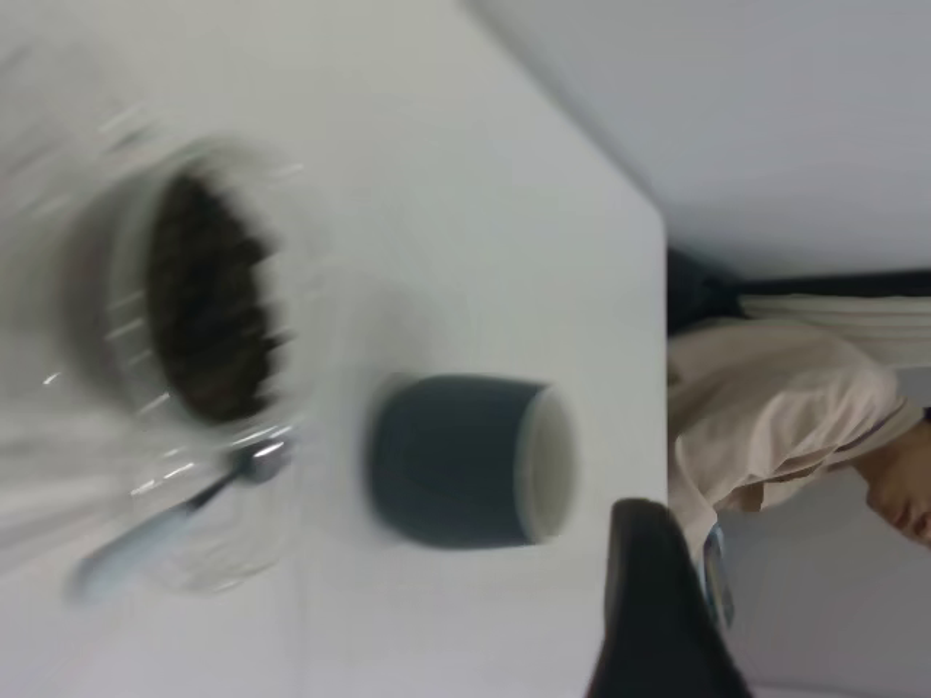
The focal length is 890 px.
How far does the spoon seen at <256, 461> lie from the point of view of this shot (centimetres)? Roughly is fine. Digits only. 38
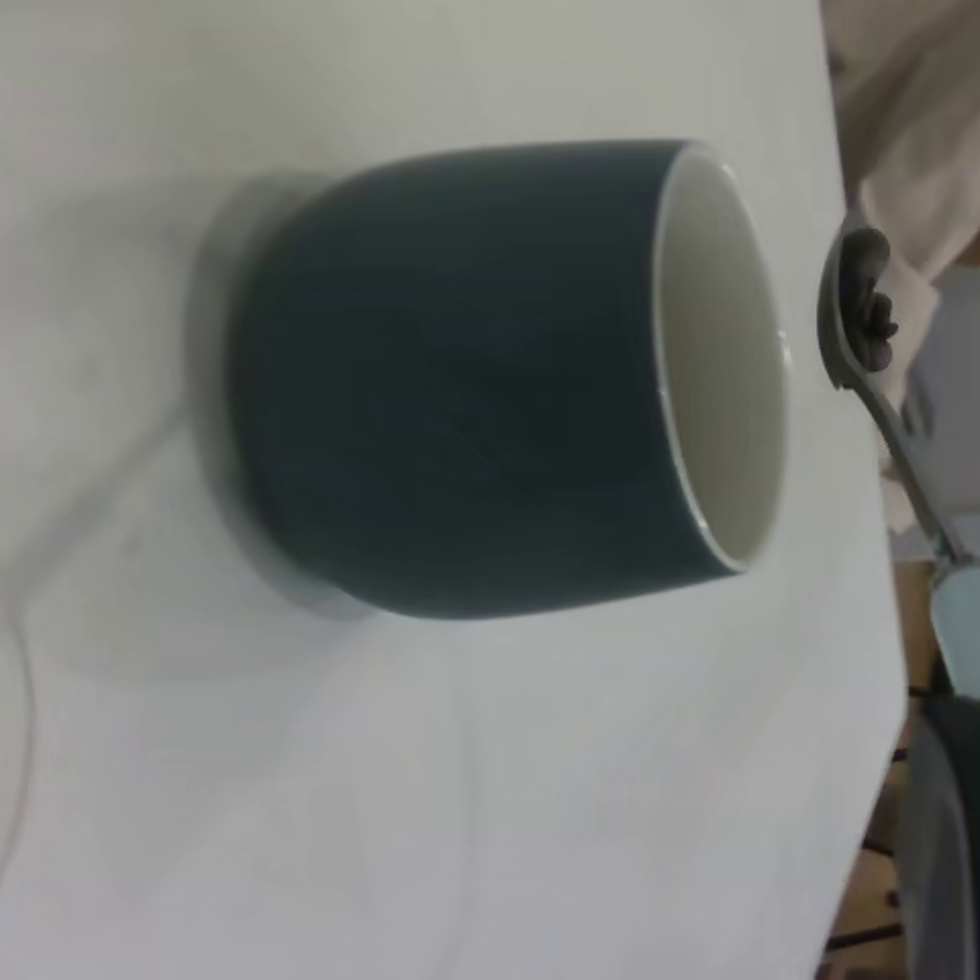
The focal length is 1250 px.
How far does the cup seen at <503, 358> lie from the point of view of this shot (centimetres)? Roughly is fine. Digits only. 21
